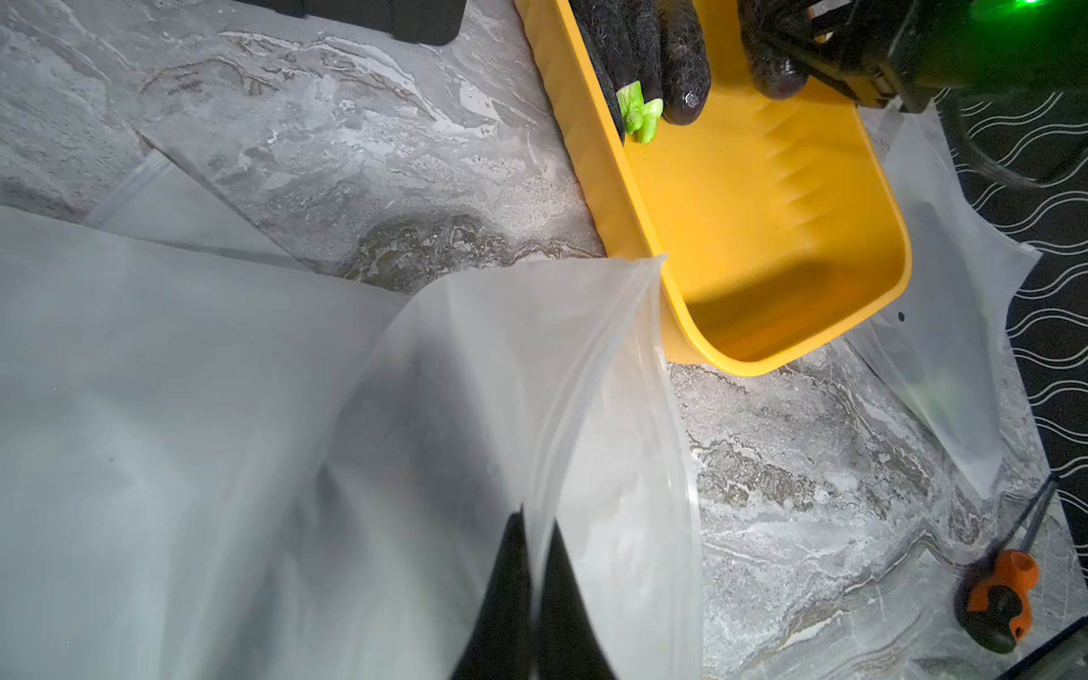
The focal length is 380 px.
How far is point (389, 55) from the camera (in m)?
0.258
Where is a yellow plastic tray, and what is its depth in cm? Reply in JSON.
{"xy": [753, 192], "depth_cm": 35.5}
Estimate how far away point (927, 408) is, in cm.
33.6
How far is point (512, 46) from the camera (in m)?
0.294
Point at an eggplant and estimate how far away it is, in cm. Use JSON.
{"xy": [685, 64], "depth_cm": 29.8}
